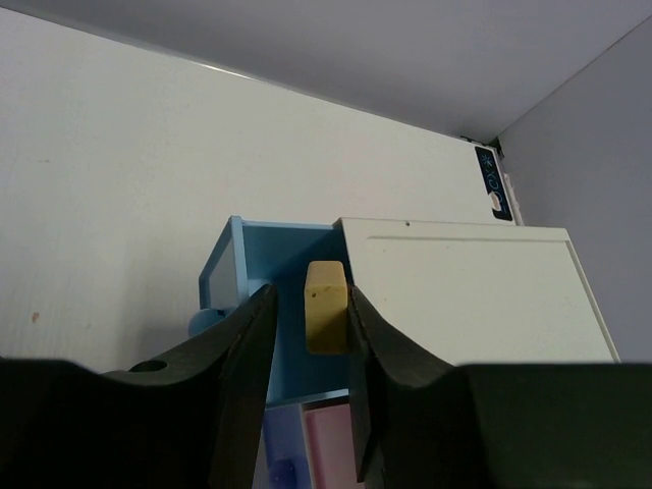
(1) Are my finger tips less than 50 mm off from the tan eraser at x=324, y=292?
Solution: yes
